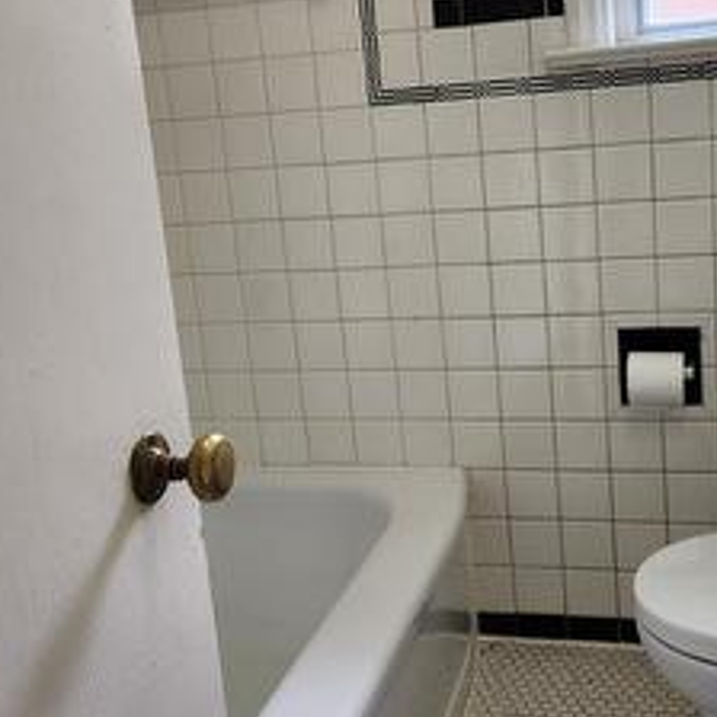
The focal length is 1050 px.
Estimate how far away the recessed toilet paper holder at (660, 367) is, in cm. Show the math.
Edges: (617, 366), (702, 366)
Actual size ≈ 16.2 cm
Apparent size = 702 - 617 = 85 px
Depth = focal length × actual size / apparent size = 1050 × 16.2 / 85 = 200.1 cm
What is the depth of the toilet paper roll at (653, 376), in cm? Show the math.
Edges: (624, 378), (688, 378)
Actual size ≈ 11.7 cm
Apparent size = 688 - 624 = 64 px
Depth = focal length × actual size / apparent size = 1050 × 11.7 / 64 = 192.0 cm
